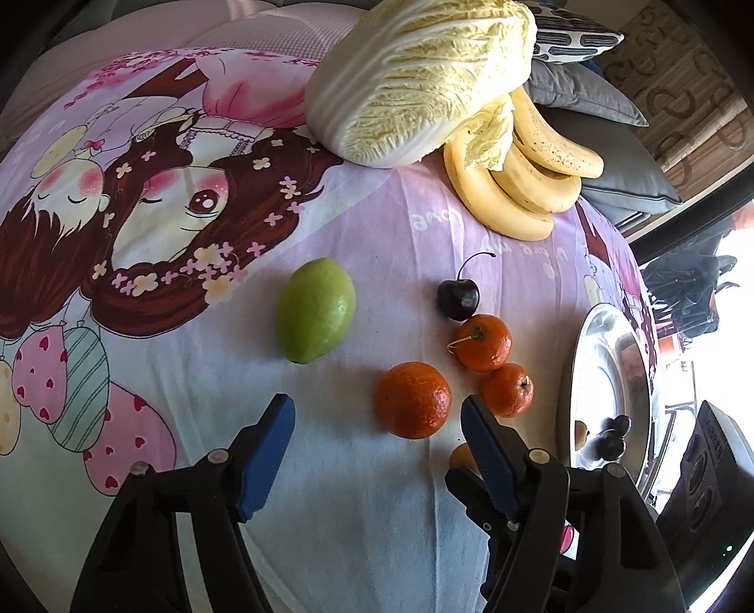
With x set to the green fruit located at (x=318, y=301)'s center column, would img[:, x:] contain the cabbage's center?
yes
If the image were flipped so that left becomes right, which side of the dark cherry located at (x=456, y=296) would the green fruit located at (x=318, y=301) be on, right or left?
right
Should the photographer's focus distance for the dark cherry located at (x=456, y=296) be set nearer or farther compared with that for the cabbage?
farther
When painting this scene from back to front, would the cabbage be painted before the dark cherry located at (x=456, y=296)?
no
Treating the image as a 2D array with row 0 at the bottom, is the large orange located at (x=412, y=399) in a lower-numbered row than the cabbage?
yes
